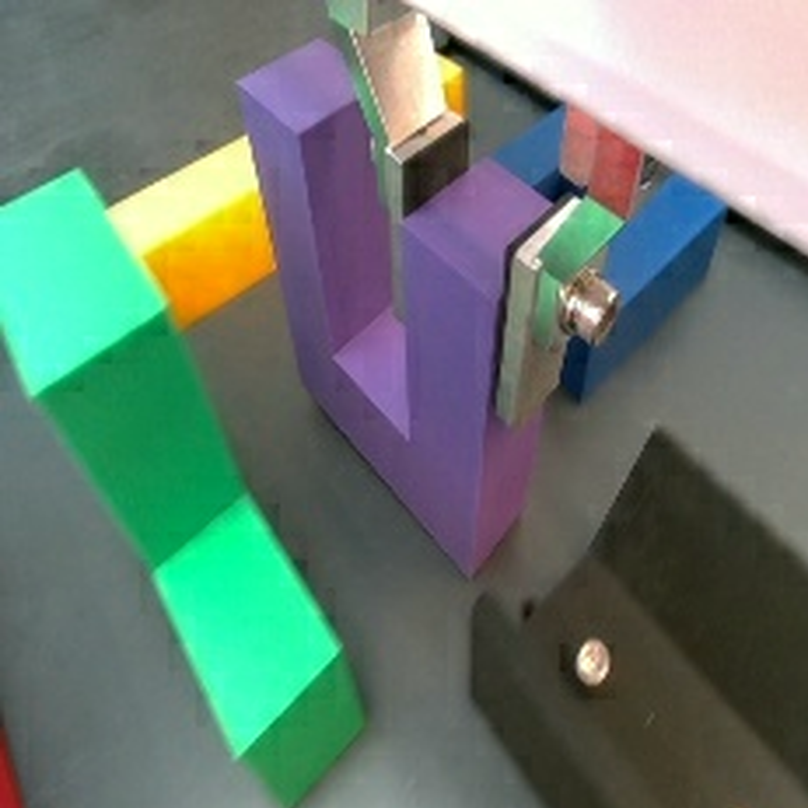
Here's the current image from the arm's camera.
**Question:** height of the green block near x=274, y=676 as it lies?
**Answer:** roughly 1.8 in

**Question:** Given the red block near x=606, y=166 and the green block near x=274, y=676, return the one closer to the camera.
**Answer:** the red block

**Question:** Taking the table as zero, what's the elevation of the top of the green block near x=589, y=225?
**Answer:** roughly 4.2 in

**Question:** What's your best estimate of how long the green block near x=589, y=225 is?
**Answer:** roughly 0.8 in

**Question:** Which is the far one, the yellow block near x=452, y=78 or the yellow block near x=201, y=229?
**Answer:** the yellow block near x=452, y=78

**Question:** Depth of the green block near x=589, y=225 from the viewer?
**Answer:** roughly 4.7 in

